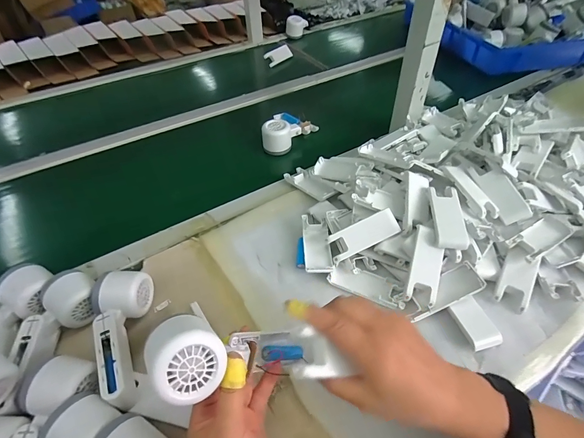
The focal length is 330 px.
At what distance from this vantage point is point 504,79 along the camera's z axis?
0.863 meters

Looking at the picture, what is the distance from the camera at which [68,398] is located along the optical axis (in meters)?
0.326

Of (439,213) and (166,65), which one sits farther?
(166,65)

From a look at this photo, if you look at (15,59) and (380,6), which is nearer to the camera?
(15,59)

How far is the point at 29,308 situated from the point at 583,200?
781 mm

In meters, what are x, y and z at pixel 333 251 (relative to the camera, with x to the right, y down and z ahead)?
(0.060, 0.047, 0.479)

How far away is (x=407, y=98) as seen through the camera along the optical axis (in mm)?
605

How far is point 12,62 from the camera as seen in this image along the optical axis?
0.846 meters

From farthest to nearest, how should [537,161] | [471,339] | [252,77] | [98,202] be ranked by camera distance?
[252,77], [98,202], [537,161], [471,339]

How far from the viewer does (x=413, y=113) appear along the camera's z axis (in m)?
0.622

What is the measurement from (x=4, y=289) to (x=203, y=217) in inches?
10.48

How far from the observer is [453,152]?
0.565 meters

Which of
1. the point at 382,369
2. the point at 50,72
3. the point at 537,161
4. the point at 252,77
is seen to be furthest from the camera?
the point at 252,77

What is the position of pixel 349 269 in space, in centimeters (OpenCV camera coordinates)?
(8.0, 7.1, 45.9)

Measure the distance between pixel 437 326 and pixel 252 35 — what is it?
95.8 centimetres

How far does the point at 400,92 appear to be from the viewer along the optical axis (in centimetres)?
61.8

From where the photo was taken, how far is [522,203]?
46.7 cm

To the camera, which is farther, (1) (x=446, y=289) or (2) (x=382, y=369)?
(1) (x=446, y=289)

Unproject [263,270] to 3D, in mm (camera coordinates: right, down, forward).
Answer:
(-41, 75, 478)

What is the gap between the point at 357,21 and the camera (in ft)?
3.851

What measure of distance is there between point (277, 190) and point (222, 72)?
69.3 cm

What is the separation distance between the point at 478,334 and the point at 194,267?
0.380 metres

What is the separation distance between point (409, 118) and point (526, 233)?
277 mm
